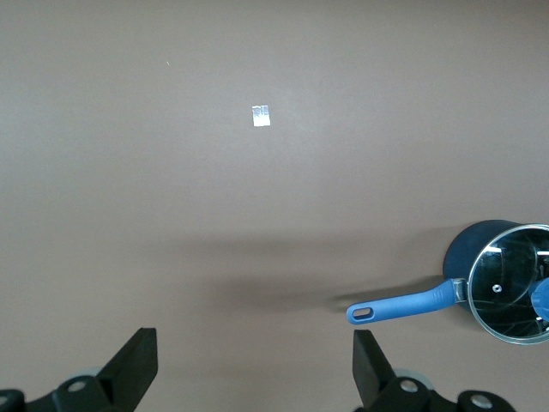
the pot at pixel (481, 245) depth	46.1 cm
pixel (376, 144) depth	51.6 cm
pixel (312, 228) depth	52.9 cm
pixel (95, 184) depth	52.0 cm
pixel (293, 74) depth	50.3 cm
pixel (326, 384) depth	55.8 cm
